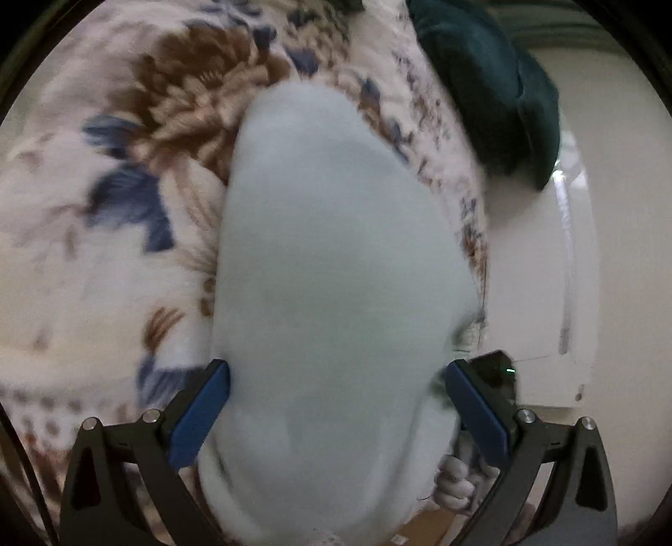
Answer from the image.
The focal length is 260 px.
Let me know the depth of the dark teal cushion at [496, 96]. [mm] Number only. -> 447
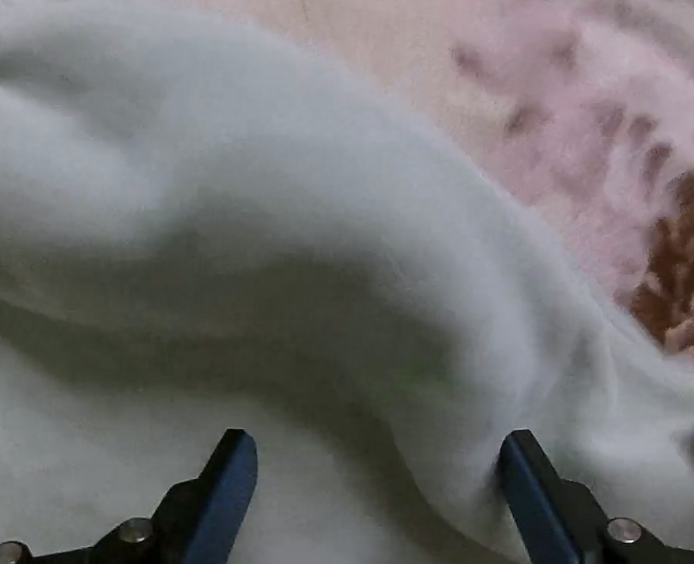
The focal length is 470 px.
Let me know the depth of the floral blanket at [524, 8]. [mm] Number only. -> 159
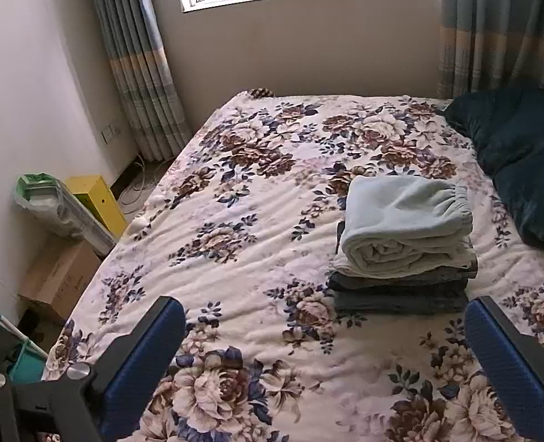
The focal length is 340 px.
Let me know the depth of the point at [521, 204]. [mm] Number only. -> 783
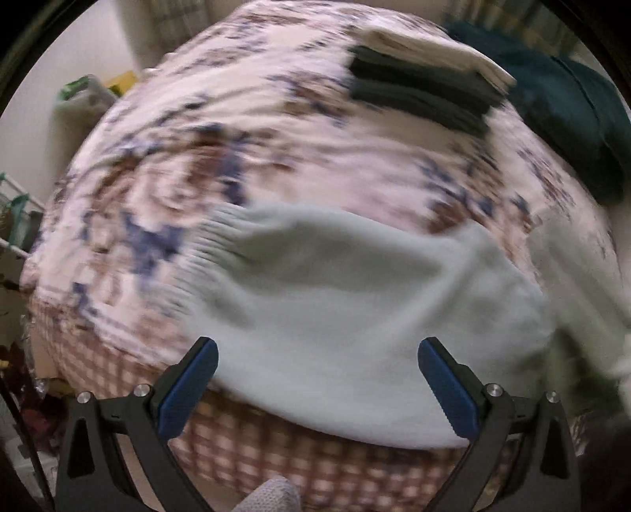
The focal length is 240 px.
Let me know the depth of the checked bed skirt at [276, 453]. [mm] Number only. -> 211
